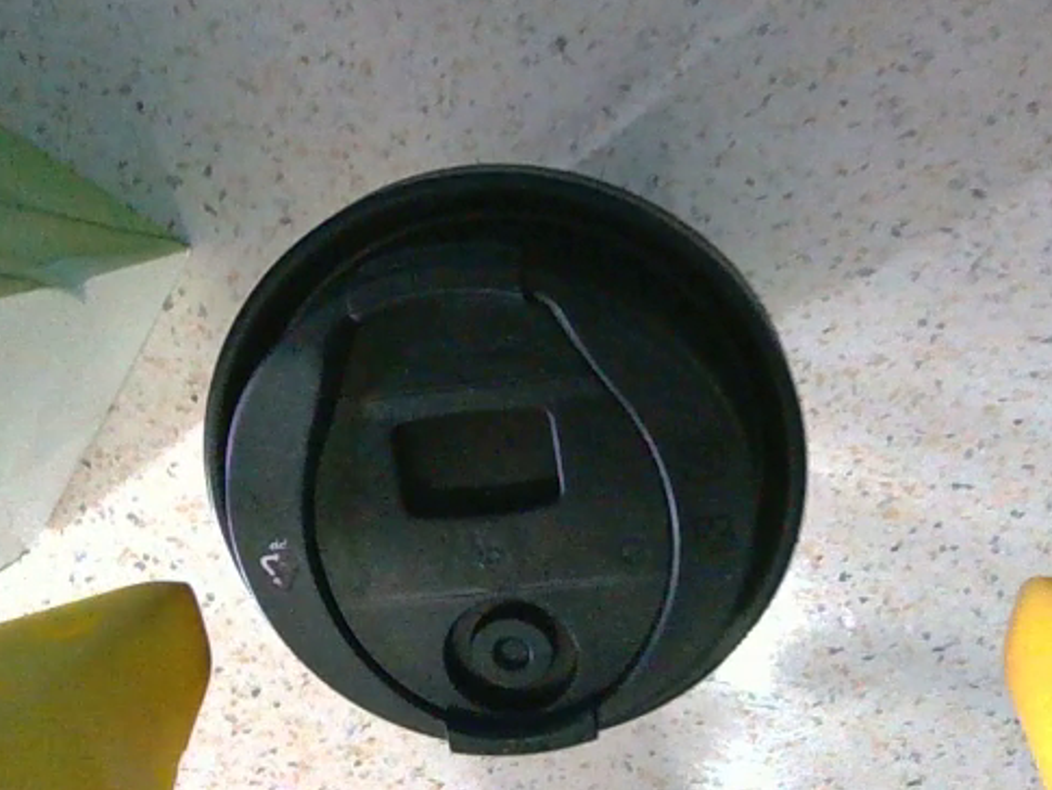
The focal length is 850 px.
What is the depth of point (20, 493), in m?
0.217
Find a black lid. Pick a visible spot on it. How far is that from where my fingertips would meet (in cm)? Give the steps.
Where the fingertips would meet: pixel (603, 623), depth ≈ 9.3 cm
Black lid: pixel (508, 439), depth ≈ 11.2 cm
Forward = object depth - fingertip depth = 11.2 - 9.3 = 1.9 cm
Right of the fingertips ≈ -1.2 cm
Down from the fingertips ≈ -1.7 cm
Straight-line distance = √(forward² + right² + down²) = √(1.9² + (-1.2)² + (-1.7)²) = 2.8 cm
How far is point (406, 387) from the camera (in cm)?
10.8
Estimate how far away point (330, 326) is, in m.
0.106
